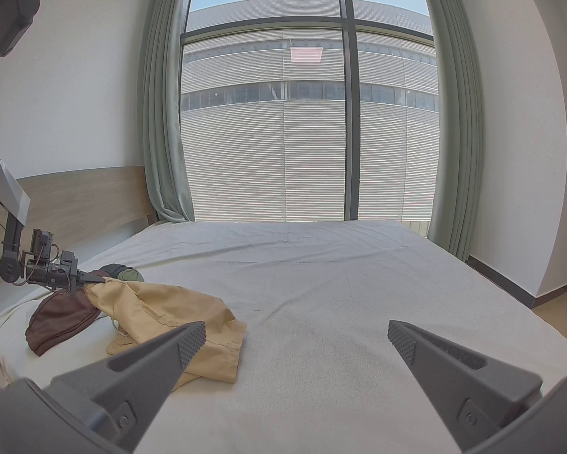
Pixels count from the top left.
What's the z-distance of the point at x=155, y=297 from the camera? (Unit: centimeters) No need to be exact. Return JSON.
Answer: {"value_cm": 45}
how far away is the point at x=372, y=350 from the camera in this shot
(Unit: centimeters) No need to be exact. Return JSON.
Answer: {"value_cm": 37}
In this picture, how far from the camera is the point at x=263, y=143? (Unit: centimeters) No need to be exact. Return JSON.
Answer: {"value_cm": 149}
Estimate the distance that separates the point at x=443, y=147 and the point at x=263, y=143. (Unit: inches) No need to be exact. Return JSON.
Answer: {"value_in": 56}
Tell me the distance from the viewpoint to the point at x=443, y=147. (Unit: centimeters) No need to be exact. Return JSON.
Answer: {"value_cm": 117}
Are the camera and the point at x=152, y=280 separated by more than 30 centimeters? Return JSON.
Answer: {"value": true}
